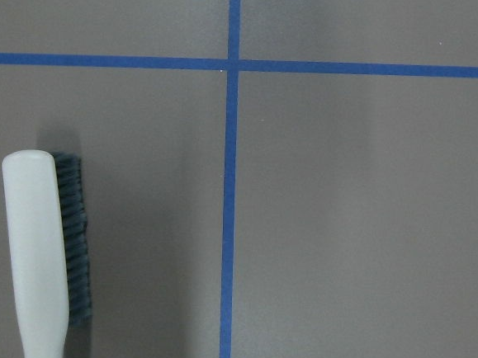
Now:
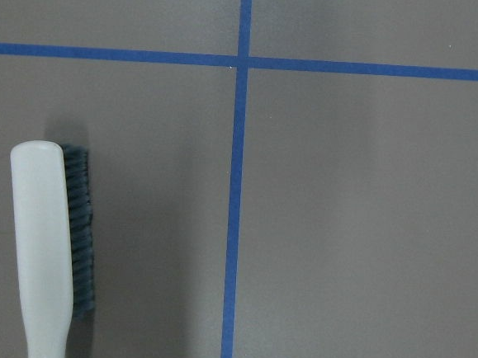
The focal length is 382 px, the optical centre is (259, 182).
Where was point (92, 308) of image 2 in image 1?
[89, 315]
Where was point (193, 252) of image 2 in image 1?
[189, 257]
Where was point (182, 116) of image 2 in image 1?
[173, 121]
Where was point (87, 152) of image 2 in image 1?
[79, 159]
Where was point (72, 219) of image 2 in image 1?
[66, 227]
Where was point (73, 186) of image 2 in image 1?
[66, 194]
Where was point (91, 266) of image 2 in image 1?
[87, 274]
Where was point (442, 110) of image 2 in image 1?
[435, 108]
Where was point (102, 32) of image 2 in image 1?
[92, 39]
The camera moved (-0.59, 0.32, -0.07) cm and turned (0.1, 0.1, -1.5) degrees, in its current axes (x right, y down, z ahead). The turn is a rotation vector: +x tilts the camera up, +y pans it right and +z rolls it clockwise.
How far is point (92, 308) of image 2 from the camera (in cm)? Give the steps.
In image 1: (89, 315)
Lens distortion: small
With the camera's turn undone = (89, 315) rotated by (-0.1, -0.1, 1.5) degrees = (85, 311)
Shift in x = 85 - 92 = -7 px, too small to triangulate
Depth: about 33.1 cm
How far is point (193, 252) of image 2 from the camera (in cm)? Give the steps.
In image 1: (189, 257)
Lens distortion: small
With the camera's turn undone = (189, 257) rotated by (-0.1, -0.1, 1.5) degrees = (186, 256)
Shift in x = 186 - 193 = -7 px, too small to triangulate
Depth: about 33.5 cm
